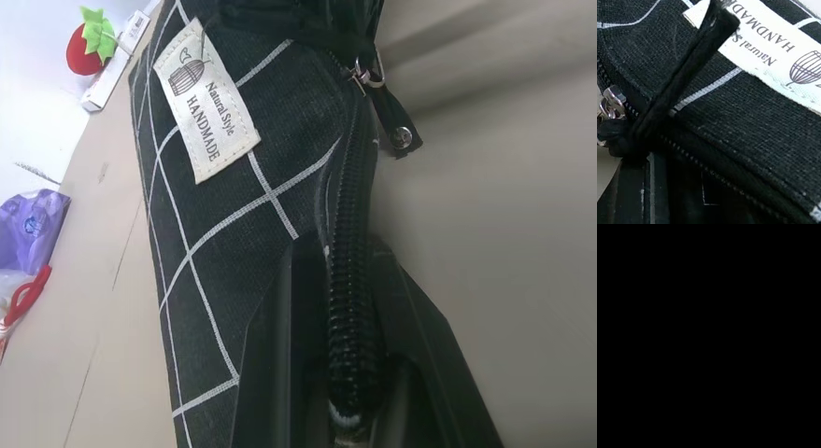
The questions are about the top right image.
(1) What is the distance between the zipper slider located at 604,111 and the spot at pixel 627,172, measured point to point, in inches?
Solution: around 0.8 inches
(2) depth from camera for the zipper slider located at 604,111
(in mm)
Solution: around 81 millimetres
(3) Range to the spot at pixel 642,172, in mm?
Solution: around 70 millimetres
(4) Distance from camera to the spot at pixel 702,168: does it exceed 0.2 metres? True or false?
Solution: false
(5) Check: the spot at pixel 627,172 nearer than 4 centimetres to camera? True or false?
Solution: false
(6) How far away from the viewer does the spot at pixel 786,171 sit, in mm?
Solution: around 69 millimetres
